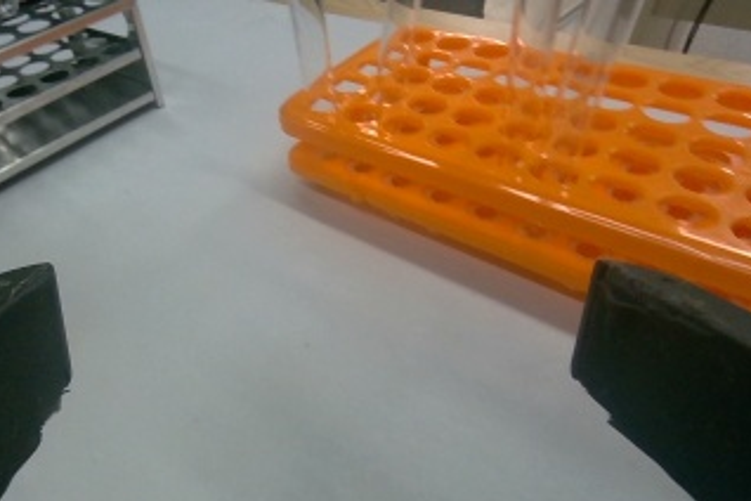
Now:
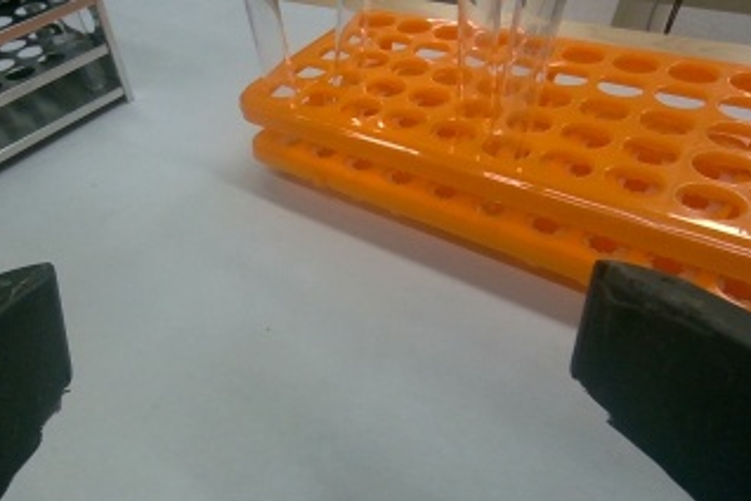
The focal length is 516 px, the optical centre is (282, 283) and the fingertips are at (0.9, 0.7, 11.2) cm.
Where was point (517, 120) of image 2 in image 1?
[563, 143]
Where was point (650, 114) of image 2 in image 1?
[699, 142]
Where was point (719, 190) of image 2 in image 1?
out of view
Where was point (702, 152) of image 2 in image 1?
out of view
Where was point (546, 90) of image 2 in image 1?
[595, 115]
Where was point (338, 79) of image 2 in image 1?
[378, 94]
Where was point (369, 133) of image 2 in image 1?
[409, 150]
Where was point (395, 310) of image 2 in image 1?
[432, 330]
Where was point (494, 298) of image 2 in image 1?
[532, 321]
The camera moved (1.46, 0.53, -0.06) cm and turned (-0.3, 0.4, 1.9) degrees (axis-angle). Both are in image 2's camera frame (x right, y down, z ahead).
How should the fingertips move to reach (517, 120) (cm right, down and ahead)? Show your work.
In image 1: (563, 143)
Lens distortion: small
With the camera's turn undone = (563, 143) rotated by (0.3, -0.4, -1.9) degrees = (554, 131)
Shift in x = 554 − 517 = 37 px
Pixels from centre = 554 − 282 = 272 px
Depth = (focal length × move right − pixels from centre × move ahead) / shift = (516 × 1.46 − 272 × (-0.06)) / 37 = (753.36 − (-16.32)) / 37 = 769.68 / 37 = 20.8 cm
Right of the camera = (x − centre x) × depth / focal length = (517 − 282) × 20.8 / 516 = 9.5 cm
Down from the camera = (y − centre y) × depth / focal length = (120 − 283) × 20.8 / 516 = -6.6 cm
From the fingertips = (right, down, depth) − fingertips = (9.5, -6.6, 20.8) − (0.9, 0.7, 11.2) = (8.6, -7.3, 9.6) cm
Is that point where the fingertips would close? no
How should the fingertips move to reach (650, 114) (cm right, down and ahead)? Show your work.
In image 1: (699, 142)
Lens distortion: small
With the camera's turn undone = (699, 142) rotated by (0.3, -0.4, -1.9) degrees = (689, 126)
Shift in x = 689 − 650 = 39 px
Pixels from centre = 689 − 282 = 407 px
Depth = (focal length × move right − pixels from centre × move ahead) / shift = (516 × 1.46 − 407 × (-0.06)) / 39 = (753.36 − (-24.42)) / 39 = 777.78 / 39 = 19.9 cm
Right of the camera ≈ 14.4 cm
Down from the camera ≈ -6.6 cm
From the fingertips = (right, down, depth) − fingertips = (14.4, -6.6, 19.9) − (0.9, 0.7, 11.2) = (13.5, -7.3, 8.7) cm
Is that point where the fingertips would close? no
